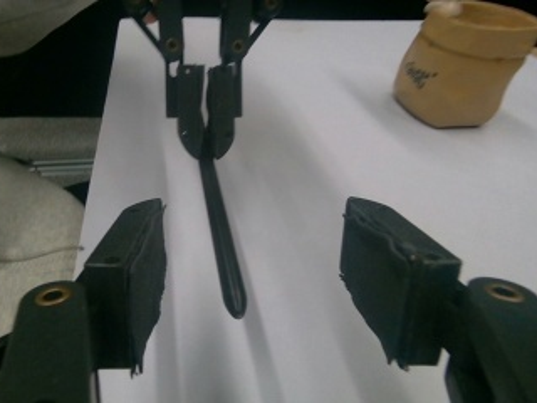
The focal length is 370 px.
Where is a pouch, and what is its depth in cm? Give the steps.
Pixel: (464, 71)
Endpoints: (414, 37), (508, 84)
Span in the image = √((508 − 414)² + (84 − 37)²) = 105 px
Actual span ≈ 7.6 cm
Depth = focal length × actual span ÷ span in the image = 370 × 7.6 ÷ 105 = 26.8 cm
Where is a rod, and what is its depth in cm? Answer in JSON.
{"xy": [220, 244], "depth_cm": 13.0}
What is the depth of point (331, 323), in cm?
15.6
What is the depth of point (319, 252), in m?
0.186
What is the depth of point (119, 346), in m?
0.072
